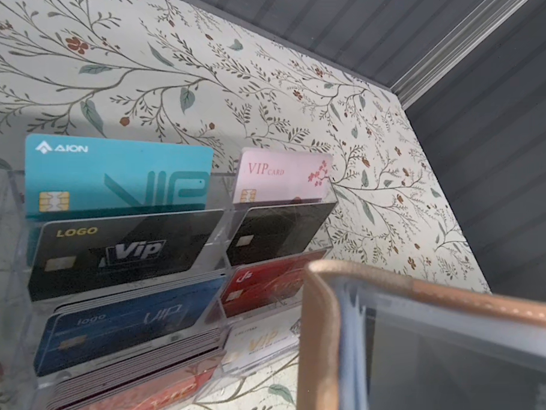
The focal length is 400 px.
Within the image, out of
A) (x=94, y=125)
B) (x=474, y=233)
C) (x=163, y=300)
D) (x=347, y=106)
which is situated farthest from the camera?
(x=474, y=233)

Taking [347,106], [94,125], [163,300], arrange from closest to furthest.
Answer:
[163,300] < [94,125] < [347,106]

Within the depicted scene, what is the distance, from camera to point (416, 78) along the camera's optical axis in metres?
0.791

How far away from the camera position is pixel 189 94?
1.384ft

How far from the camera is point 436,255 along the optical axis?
0.571 m

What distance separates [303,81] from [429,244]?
0.933 feet

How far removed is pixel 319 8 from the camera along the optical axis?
2.020ft

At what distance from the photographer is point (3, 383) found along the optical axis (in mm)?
222

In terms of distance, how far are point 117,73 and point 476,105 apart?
0.617 metres

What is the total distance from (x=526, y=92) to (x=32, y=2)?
0.685m

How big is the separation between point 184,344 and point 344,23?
0.566 m

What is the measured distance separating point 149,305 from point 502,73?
0.720 metres

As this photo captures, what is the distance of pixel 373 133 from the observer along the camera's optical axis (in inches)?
24.93

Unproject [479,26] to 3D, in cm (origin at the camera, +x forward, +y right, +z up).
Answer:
(71.0, 37.5, 30.0)

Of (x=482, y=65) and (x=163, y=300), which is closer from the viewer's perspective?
(x=163, y=300)

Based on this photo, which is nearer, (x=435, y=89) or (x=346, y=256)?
(x=346, y=256)

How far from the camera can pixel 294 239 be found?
303 millimetres

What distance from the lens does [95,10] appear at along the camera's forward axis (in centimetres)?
40.1

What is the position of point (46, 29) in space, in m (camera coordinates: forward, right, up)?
(0.358, -0.169, 0.123)

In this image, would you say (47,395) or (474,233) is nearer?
(47,395)

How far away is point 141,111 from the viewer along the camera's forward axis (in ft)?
1.226

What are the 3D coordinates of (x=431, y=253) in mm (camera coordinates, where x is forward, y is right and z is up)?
(564, 236, -67)

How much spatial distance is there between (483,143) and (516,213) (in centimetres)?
13.6
